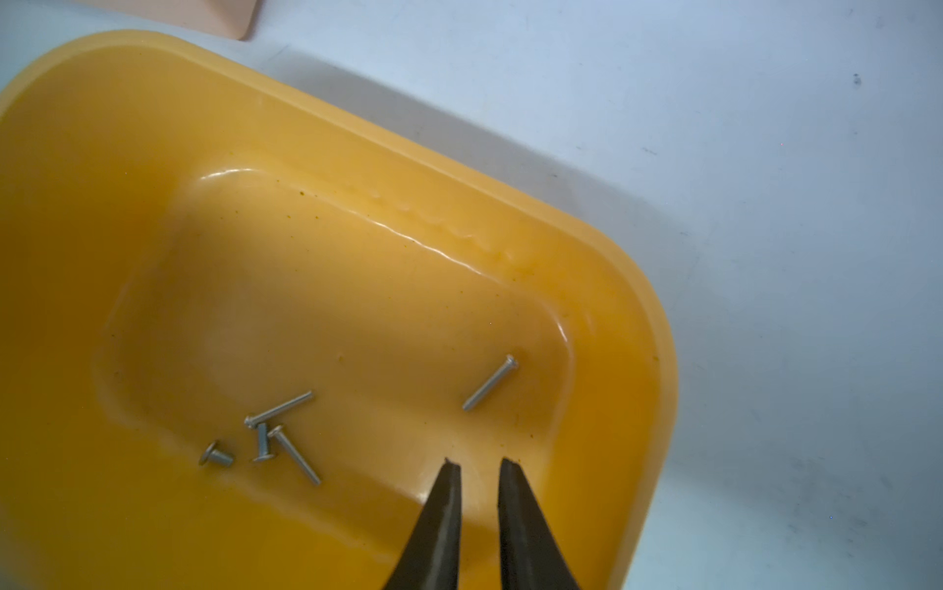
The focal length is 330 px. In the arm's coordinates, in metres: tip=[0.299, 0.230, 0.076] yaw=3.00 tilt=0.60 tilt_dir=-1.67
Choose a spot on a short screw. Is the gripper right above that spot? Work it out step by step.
Short screw: at (214, 456)
Where the gripper would land: (477, 423)
Gap right in the picture: about -0.124 m
Gap up in the picture: about -0.013 m
Picture right, in the arm's axes = (cos(yaw), sin(yaw)) = (cos(3.00), sin(3.00)) = (-0.990, 0.141)
Picture up, in the arm's axes = (-sin(yaw), cos(yaw)) = (-0.141, -0.990)
Move = gap right * picture right + gap up * picture up = -0.124 * (-0.990, 0.141) + (-0.013) * (-0.141, -0.990) = (0.125, -0.005) m
Target = tip + move = (0.299, 0.230) + (0.125, -0.005) = (0.424, 0.225) m
Distance to move = sqrt(0.125^2 + (-0.005)^2) = 0.125 m
Lined up (within 0.02 m)? 0.125 >= 0.02, so no
